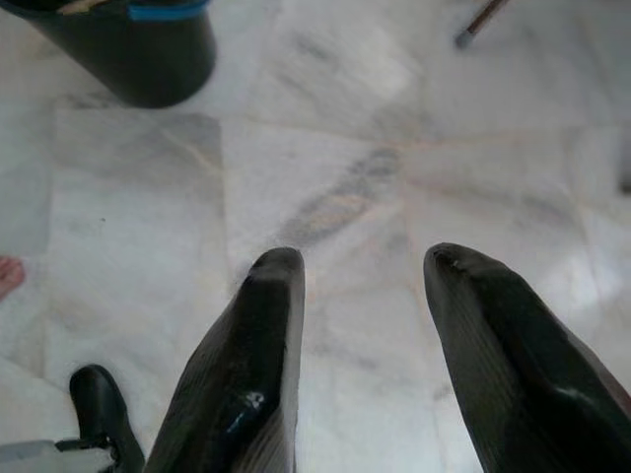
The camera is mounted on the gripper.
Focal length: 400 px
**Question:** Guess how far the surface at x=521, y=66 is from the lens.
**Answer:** About 831 millimeters from the camera.

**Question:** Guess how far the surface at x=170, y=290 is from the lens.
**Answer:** About 683 millimeters from the camera.

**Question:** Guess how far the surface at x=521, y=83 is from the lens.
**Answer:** About 824 millimeters from the camera.

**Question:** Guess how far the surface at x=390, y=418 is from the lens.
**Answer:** About 632 millimeters from the camera.

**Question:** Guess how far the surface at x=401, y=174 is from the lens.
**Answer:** About 719 millimeters from the camera.

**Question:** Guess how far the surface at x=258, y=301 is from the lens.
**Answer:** About 66 millimeters from the camera.

